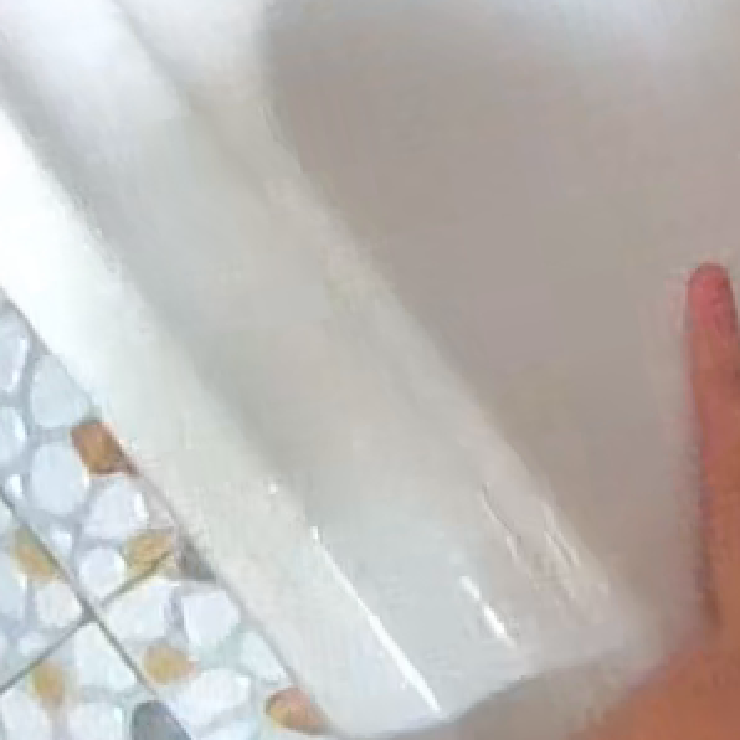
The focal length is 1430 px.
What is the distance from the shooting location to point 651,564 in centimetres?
38.6

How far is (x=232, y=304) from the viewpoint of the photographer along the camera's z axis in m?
0.35

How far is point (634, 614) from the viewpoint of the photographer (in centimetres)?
36.9

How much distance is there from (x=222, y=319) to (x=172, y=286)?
0.01m

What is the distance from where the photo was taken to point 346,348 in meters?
0.35

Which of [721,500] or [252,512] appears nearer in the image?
[252,512]

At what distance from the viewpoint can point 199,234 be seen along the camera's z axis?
0.35 m

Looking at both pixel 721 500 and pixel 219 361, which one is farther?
pixel 721 500

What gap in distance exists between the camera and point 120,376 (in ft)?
1.12

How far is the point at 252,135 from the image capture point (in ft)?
1.18

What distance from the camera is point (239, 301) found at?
348mm

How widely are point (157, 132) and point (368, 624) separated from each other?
0.13 metres

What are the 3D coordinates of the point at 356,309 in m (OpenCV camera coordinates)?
(-0.003, -0.015, 0.357)

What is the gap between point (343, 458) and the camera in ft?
1.15

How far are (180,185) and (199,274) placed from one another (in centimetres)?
2.4

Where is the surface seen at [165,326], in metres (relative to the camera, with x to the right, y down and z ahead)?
(-0.049, -0.011, 0.342)

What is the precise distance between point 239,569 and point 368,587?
0.03 metres

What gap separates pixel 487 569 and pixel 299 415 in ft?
0.20

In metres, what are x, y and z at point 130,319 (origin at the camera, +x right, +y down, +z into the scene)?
(-0.057, -0.012, 0.341)
